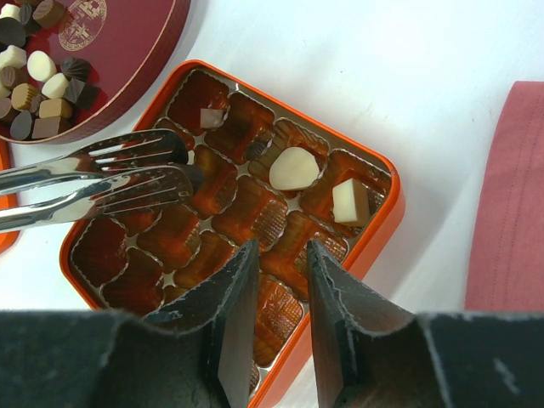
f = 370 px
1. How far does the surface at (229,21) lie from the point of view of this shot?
33.3cm
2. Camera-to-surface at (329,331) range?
7.8cm
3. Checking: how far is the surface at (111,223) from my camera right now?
27.5cm
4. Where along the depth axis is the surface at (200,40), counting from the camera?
34.2cm
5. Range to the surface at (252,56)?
31.5cm
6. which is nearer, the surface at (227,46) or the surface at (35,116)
the surface at (227,46)
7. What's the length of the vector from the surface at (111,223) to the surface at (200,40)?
18.6cm
